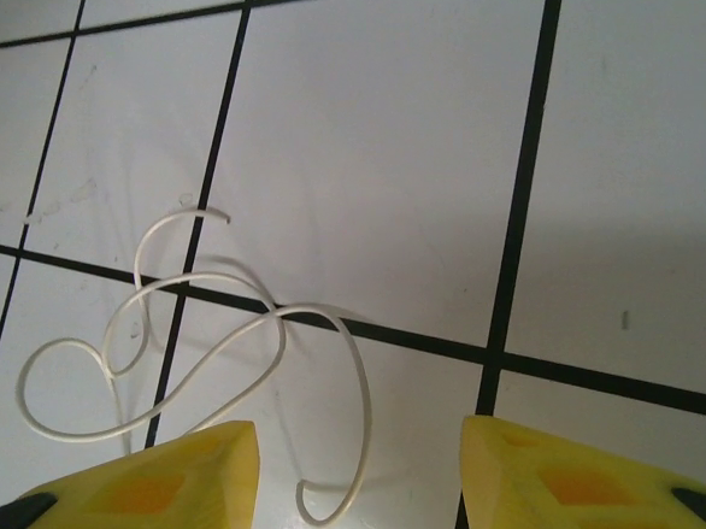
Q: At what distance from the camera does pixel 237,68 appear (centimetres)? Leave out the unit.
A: 16.0
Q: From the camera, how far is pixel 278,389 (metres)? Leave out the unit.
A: 0.132
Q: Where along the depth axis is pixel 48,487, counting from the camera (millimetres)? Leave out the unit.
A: 66
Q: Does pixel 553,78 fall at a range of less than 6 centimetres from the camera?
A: no
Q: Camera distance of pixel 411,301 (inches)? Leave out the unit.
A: 4.7
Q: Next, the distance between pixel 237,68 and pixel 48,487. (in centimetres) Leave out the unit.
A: 13.6
